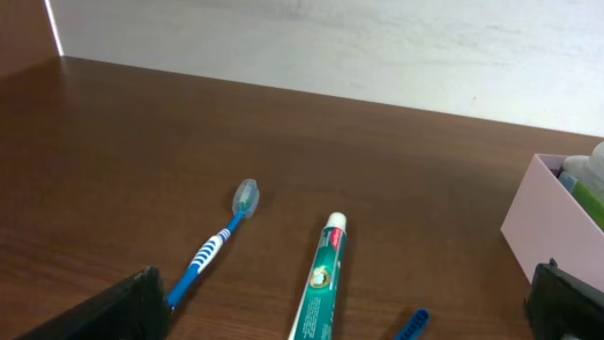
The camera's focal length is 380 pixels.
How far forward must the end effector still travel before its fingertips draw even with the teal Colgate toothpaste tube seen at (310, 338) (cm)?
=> Estimated 9.6 centimetres.
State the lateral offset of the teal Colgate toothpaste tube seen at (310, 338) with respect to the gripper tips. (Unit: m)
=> Roughly 0.026 metres left.
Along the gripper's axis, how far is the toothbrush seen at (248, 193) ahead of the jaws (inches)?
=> 9.0 inches forward.
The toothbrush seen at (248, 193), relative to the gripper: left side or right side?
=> My answer: left.
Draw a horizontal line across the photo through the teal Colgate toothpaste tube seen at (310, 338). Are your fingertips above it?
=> Yes.
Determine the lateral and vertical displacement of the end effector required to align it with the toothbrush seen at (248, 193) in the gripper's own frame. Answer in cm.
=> The gripper should go 9.6 centimetres left and 11.7 centimetres down.
